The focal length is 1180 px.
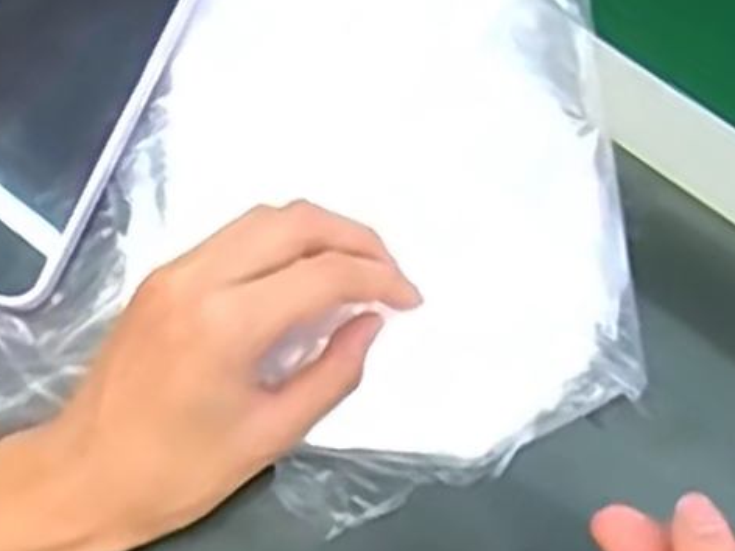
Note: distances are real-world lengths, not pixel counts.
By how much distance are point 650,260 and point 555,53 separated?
8.5 centimetres

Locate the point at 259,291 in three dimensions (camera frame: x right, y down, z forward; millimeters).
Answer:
(-34, 5, 371)

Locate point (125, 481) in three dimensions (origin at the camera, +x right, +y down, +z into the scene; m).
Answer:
(-0.076, 0.065, 0.373)

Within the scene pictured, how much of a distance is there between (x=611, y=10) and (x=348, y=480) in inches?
10.57

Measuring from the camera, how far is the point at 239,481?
1.277 ft

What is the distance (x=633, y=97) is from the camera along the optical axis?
446mm

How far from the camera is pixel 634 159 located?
0.442 m

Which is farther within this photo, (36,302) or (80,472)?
(36,302)

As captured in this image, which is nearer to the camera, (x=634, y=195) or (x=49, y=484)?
(x=49, y=484)

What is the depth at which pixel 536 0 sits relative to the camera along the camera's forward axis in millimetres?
445

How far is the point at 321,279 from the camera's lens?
0.379 meters

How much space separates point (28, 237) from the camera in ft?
1.400

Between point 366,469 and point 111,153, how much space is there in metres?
0.149

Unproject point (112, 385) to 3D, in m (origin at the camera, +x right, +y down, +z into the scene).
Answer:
(-0.082, 0.035, 0.381)

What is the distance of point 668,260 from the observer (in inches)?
17.21

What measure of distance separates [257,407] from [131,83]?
0.444 feet

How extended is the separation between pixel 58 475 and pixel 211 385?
5.9 cm

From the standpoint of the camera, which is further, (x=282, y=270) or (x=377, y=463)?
(x=377, y=463)

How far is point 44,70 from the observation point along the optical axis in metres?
0.443

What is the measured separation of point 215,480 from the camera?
15.14 inches

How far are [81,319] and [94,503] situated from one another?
8.1cm
